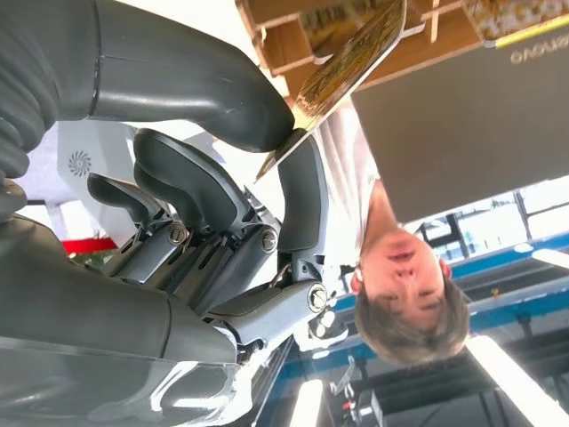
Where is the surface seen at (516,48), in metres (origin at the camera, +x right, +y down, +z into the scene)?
(0.210, -0.149, 0.342)

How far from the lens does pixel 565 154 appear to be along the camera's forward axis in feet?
1.04

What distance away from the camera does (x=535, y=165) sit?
0.32 metres

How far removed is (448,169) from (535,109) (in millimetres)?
91

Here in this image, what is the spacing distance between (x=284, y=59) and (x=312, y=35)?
1.48 inches

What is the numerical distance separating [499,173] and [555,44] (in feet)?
0.43

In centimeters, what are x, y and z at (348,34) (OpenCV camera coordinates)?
(3.1, -8.6, 18.5)

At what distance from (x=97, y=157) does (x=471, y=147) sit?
141.4 centimetres

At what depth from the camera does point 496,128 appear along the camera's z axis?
334 millimetres

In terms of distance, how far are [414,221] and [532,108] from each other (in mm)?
144

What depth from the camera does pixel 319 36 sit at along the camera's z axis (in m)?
0.19

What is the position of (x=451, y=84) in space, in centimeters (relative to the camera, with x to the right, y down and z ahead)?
(15.2, -11.8, 34.8)

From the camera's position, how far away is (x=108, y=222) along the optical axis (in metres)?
1.45

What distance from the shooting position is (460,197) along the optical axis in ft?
1.07

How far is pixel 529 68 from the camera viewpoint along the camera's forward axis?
1.108 feet

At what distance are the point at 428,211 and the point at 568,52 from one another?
0.621 ft

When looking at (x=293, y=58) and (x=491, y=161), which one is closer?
(x=293, y=58)

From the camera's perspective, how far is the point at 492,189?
0.32 meters

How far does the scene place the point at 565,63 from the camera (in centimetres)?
33.3

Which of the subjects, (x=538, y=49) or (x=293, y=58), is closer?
(x=293, y=58)
